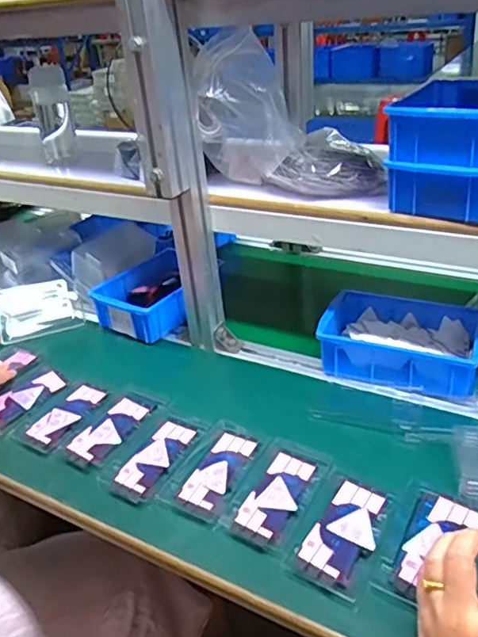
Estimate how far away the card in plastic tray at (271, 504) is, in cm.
57.9
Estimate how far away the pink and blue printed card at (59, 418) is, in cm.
71.7
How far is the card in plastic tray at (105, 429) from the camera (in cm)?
68.6
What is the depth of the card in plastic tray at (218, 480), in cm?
61.4
